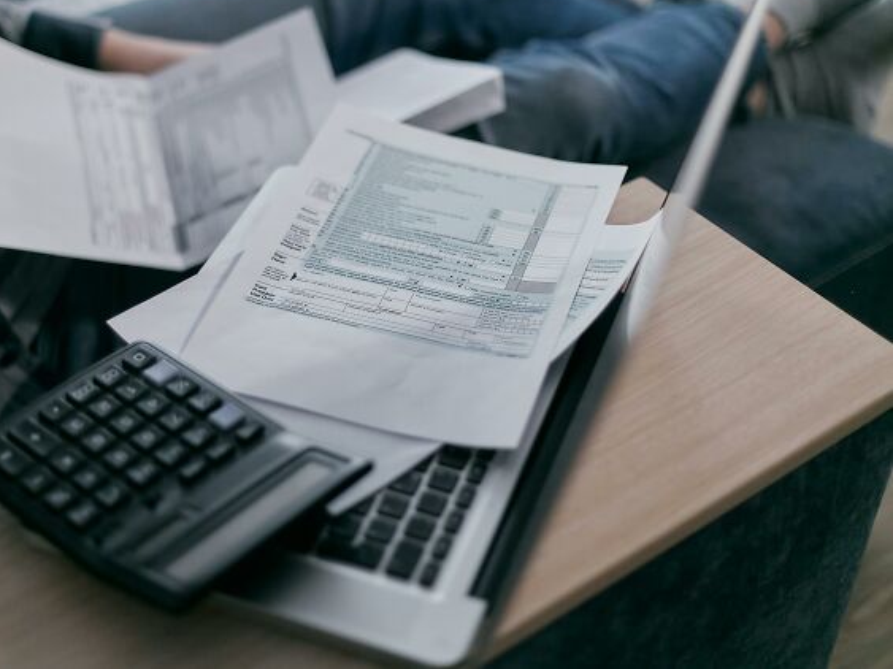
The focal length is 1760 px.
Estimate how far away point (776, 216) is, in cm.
153.9
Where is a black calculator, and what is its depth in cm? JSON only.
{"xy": [153, 473], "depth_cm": 95.6}
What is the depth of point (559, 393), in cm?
102.4
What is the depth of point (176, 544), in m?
0.924
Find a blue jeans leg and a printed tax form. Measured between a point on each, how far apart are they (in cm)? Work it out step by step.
Blue jeans leg: at (617, 86), depth ≈ 153.3 cm
Printed tax form: at (408, 282), depth ≈ 108.8 cm
Difference across the image ≈ 26.7 cm
Depth difference = 153.3 - 108.8 = 44.5 cm
Distance = sqrt(difference across the image^2 + depth difference^2) = sqrt(26.7^2 + 44.5^2) = 51.9 cm
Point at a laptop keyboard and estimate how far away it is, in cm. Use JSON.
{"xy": [408, 519], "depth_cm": 95.6}
